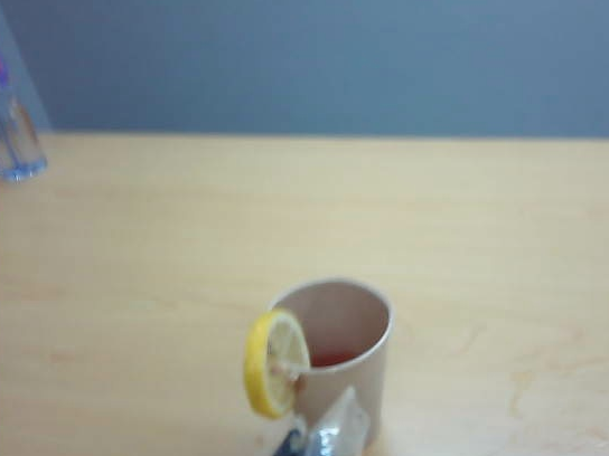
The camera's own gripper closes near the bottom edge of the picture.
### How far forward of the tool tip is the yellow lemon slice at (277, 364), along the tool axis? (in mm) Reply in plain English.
Ignoring sideways offset, the yellow lemon slice at (277, 364) is ahead of the fingertips along the approach axis by 126 mm.

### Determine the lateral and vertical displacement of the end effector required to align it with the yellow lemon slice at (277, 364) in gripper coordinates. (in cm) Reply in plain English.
Aligning the claw with the yellow lemon slice at (277, 364) in the gripper's own frame takes 2.9 cm to the left and 9.2 cm down.

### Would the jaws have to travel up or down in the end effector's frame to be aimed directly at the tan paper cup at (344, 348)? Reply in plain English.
For pointing at the tan paper cup at (344, 348), the required vertical shift in the end effector's frame is down.

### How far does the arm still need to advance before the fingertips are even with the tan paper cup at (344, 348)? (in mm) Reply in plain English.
The remaining forward travel before the fingers are even with the tan paper cup at (344, 348) is 196 mm.

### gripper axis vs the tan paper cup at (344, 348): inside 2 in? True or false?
false

